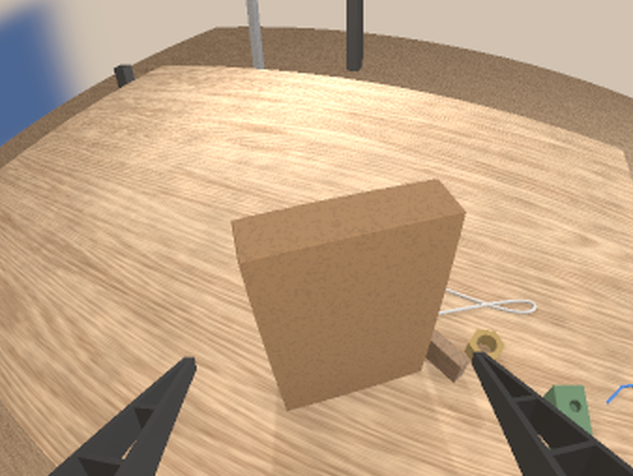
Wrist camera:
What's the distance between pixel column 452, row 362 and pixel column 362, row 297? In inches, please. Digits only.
6.5
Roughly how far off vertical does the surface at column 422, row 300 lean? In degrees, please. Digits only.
0
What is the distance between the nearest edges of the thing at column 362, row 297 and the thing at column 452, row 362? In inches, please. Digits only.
0.4
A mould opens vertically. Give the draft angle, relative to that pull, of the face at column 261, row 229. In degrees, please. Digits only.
90
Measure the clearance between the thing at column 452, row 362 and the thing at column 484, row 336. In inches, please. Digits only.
0.7
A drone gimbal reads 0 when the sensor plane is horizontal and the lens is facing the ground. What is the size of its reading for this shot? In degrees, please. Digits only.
47
